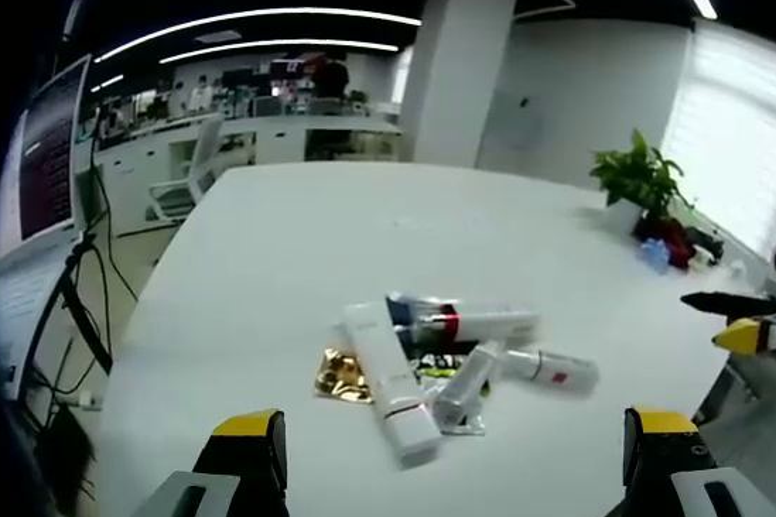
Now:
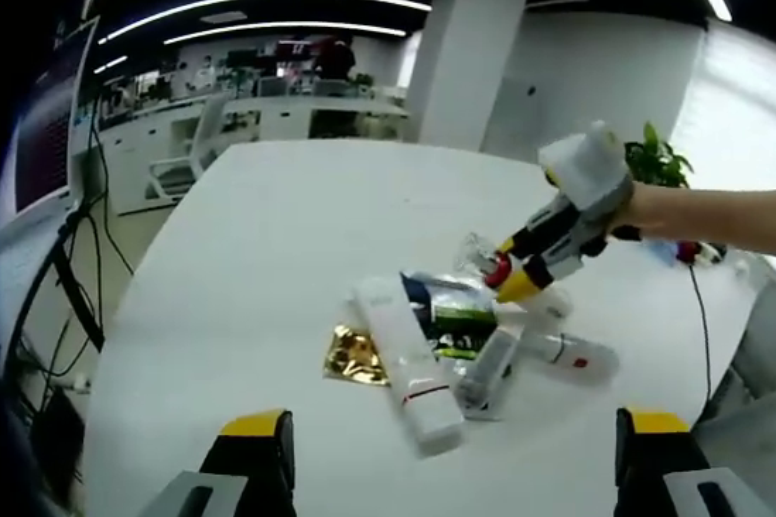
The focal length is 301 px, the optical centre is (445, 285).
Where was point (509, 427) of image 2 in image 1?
[486, 441]
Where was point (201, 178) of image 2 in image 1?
[199, 204]
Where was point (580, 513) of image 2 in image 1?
out of view
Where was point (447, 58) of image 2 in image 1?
[438, 73]
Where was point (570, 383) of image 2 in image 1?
[549, 398]
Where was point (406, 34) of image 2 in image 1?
[398, 49]
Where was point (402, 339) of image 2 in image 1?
[384, 361]
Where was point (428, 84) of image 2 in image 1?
[422, 99]
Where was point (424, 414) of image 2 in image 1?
[403, 430]
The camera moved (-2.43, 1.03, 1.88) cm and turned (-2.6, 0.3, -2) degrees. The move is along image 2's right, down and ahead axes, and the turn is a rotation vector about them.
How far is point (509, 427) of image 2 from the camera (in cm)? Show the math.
Same point in image 1: (486, 441)
Lens distortion: too large to triangulate
Depth ≈ 24.2 cm
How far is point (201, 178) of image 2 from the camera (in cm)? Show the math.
Same point in image 1: (199, 204)
Lens distortion: too large to triangulate
Depth ≈ 50.4 cm
